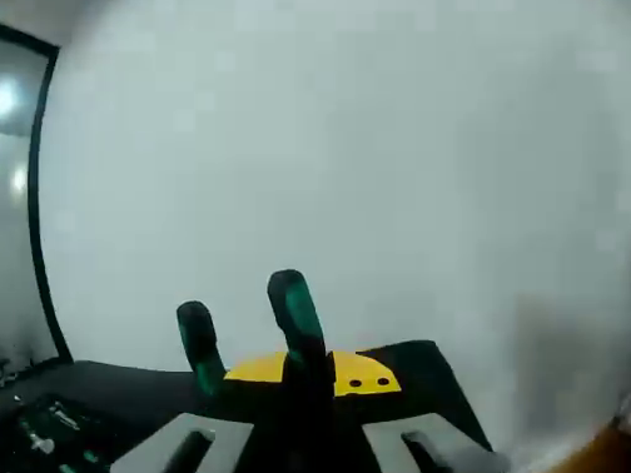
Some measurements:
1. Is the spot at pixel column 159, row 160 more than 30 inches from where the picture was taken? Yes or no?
no
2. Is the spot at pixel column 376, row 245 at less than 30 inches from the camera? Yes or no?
yes
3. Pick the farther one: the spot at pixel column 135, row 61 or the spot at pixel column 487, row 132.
the spot at pixel column 135, row 61
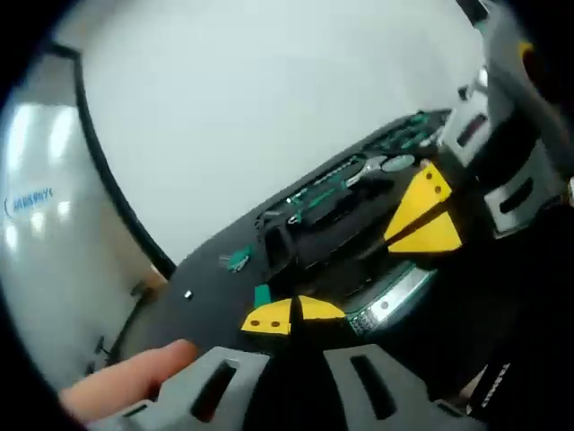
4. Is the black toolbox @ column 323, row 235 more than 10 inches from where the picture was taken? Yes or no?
no
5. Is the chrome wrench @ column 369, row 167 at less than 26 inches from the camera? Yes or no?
yes
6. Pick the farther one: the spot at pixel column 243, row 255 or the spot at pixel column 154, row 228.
the spot at pixel column 154, row 228
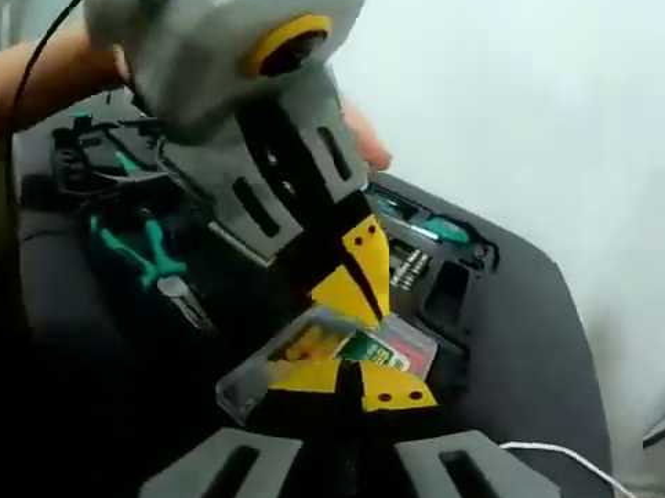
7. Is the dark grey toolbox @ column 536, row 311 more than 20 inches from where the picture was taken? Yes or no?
no
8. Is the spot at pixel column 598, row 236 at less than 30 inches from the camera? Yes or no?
yes
